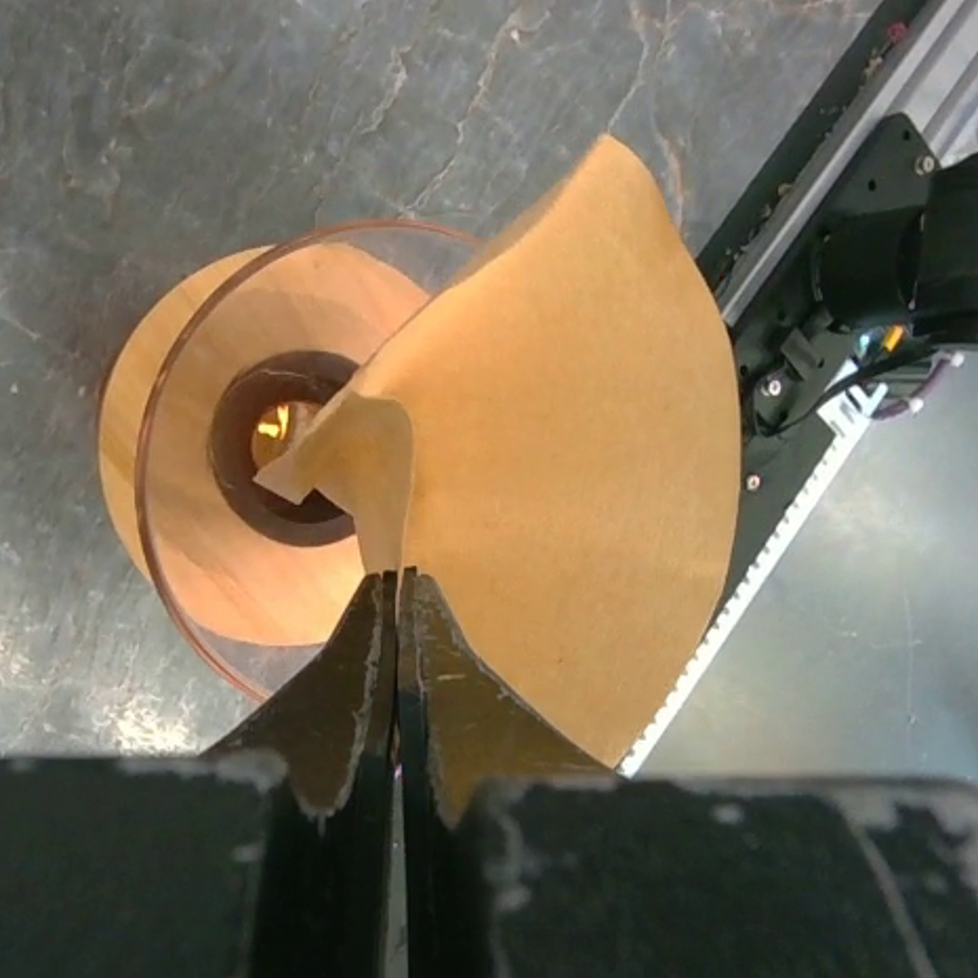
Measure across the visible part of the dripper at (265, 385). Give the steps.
Physical size ≈ 12.4 cm
Edge pixels: (181, 629), (319, 230)
Size in pixels = √((319 − 181)² + (629 − 230)²) = 422 px
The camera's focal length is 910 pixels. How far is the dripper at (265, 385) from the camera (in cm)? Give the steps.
Distance from the camera = focal length × physical size ÷ size in pixels = 910 × 12.4 ÷ 422 = 26.7 cm
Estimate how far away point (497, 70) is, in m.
0.435
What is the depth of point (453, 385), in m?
0.159
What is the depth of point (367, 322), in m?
0.275
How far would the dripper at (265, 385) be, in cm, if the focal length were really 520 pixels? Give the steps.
Distance from the camera = focal length × physical size ÷ size in pixels = 520 × 12.4 ÷ 422 = 15.3 cm
